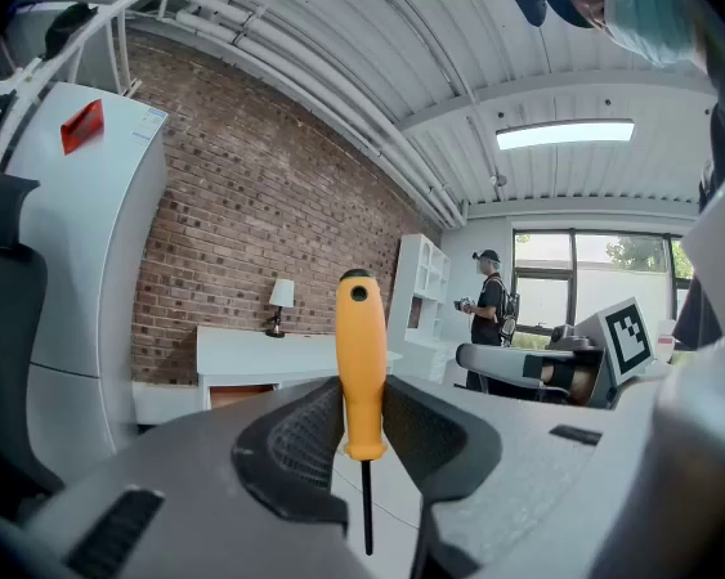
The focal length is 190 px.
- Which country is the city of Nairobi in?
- Kenya
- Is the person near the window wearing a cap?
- Yes, a dark cap.
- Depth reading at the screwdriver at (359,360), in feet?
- 0.3 feet
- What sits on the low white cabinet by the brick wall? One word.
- Lamp
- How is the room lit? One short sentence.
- It is brightly lit by daylight from the windows and a ceiling light.
